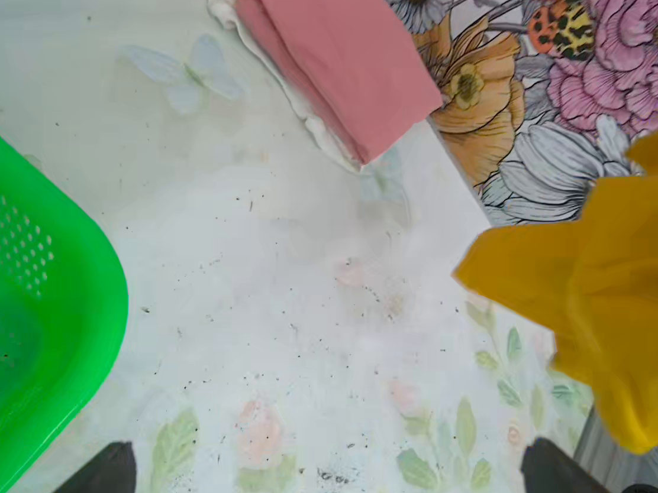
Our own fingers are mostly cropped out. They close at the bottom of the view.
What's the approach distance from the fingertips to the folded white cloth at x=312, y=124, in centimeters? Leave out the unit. 40.6
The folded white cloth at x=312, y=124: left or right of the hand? left
